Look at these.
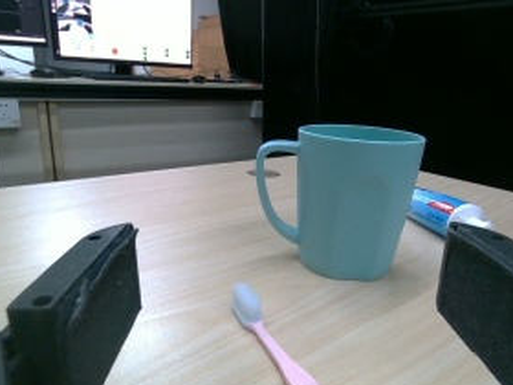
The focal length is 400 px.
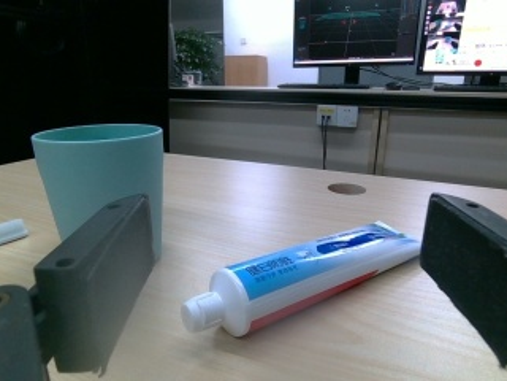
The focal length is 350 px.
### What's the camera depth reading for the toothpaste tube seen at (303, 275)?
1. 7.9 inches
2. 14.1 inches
1

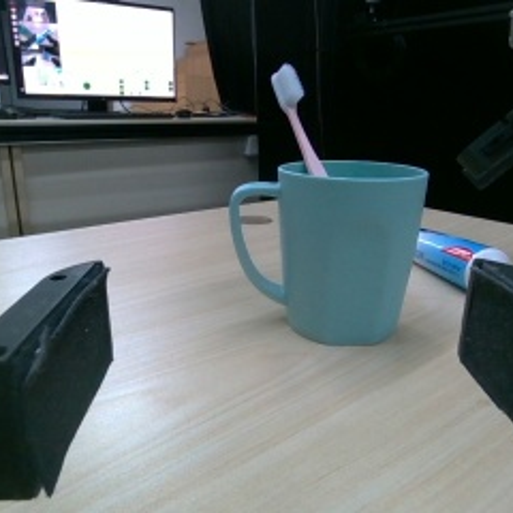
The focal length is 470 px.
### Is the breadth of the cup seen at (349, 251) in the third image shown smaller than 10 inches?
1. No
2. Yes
2

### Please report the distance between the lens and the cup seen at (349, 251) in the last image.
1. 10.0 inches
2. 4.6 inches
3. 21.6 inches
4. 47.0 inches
1

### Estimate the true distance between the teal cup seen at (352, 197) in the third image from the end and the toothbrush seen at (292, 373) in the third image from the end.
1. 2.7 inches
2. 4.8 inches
2

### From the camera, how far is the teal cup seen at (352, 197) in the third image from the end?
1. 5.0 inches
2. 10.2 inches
2

